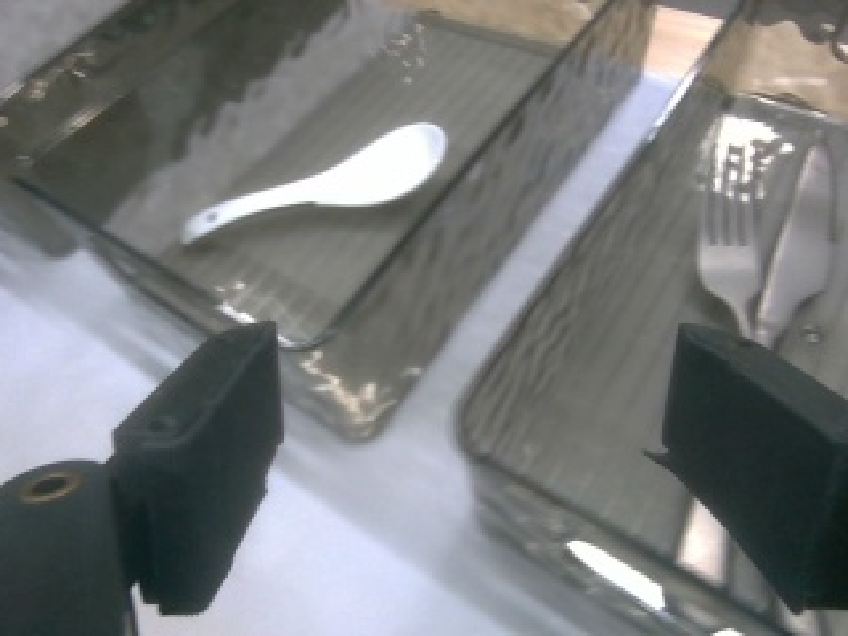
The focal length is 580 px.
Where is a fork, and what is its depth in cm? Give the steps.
Location: (732, 276)
Opposite edges: (698, 242), (756, 242)
Size in pixels = 756 - 698 = 58 px
Actual size ≈ 2.4 cm
Depth = focal length · actual size / size in pixels = 580 · 2.4 / 58 = 24.0 cm
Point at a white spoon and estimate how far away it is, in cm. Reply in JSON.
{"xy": [390, 165], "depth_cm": 27.0}
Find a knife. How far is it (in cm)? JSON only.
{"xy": [801, 255], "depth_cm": 23.9}
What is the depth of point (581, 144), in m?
0.272
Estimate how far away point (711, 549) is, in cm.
18.3
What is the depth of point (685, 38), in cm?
32.9
